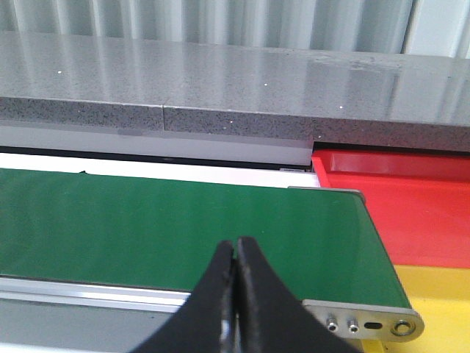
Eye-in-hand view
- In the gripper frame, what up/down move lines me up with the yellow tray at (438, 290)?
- Move 152 millimetres down.
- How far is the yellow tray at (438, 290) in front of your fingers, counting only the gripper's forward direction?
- About 178 millimetres along the axis.
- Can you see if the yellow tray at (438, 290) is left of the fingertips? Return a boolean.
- False
